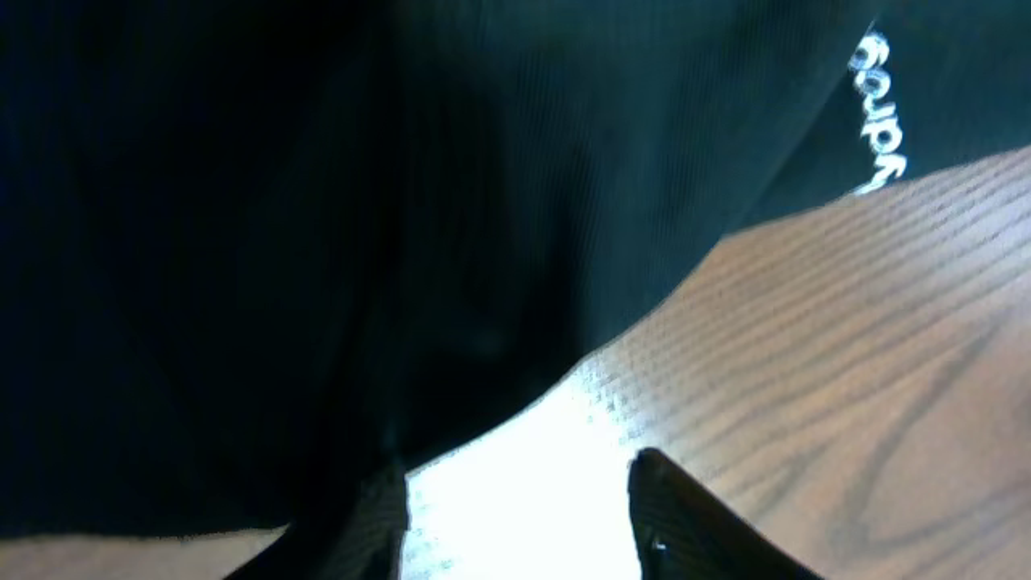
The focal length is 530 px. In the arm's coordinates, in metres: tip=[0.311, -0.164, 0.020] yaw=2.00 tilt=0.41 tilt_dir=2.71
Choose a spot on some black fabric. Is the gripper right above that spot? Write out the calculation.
Black fabric: at (360, 200)
Where the gripper would land: (484, 424)
Gap right in the image ≈ -0.024 m
Gap up in the image ≈ 0.048 m
Image right, in the arm's axes = (cos(yaw), sin(yaw)) = (cos(2.00), sin(2.00)) = (-0.416, 0.909)
Image up, in the arm's axes = (-sin(yaw), cos(yaw)) = (-0.909, -0.416)
Move = gap right × image right + gap up × image up = -0.024 × (-0.416, 0.909) + 0.048 × (-0.909, -0.416) = (-0.034, -0.042) m
Goal = tip + move = (0.311, -0.164) + (-0.034, -0.042) = (0.277, -0.206) m
Length of the move = √((-0.034)² + (-0.042)²) = 0.054 m
Lined up (within 0.02 m)? 0.054 ≥ 0.02, so no
